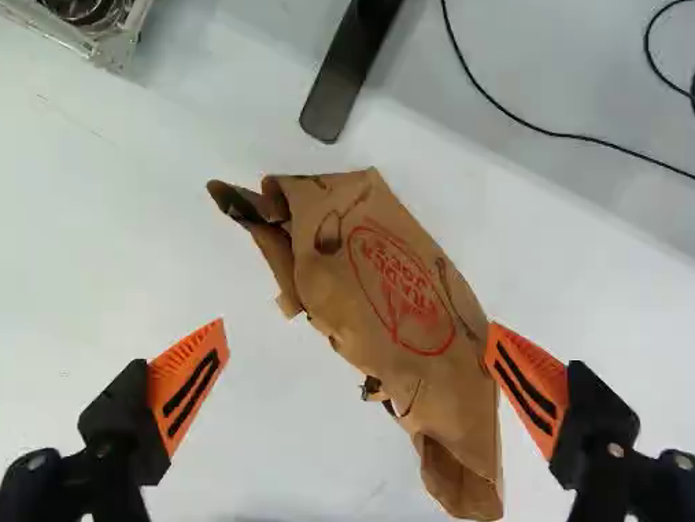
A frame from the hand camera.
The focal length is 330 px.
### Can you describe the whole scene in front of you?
A crumpled, torn brown paper bag with a printed logo lies on a white surface between my two orange gripper fingers. Beyond it are a dark, flat bar-like object and a thin black cable. Part of a clear or pale container-like object shows in the top left corner.

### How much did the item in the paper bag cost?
I can't tell from the photo what anything in the bag cost.

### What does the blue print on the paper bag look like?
The print is red, not blue; it's an oval with lettering.

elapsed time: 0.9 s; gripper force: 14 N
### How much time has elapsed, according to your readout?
The elapsed time is 0.9 s.

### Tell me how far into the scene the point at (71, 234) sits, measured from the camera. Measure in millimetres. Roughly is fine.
581 millimetres

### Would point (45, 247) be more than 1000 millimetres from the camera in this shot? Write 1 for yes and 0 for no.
0

